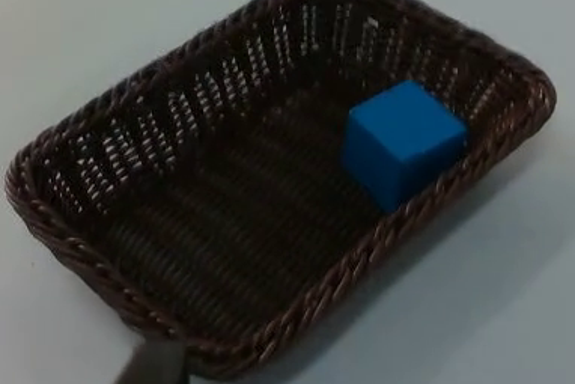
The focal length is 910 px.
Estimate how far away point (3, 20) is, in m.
0.703
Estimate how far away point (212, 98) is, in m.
0.588
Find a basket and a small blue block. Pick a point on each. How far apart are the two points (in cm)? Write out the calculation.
Basket: pixel (193, 192), depth ≈ 56.7 cm
Small blue block: pixel (404, 139), depth ≈ 51.9 cm
Gap across the image ≈ 12.5 cm
Depth gap = 56.7 - 51.9 = 4.8 cm
Distance = √(gap across the image² + depth gap²) = √(12.5² + 4.8²) = 13.4 cm
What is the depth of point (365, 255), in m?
0.461
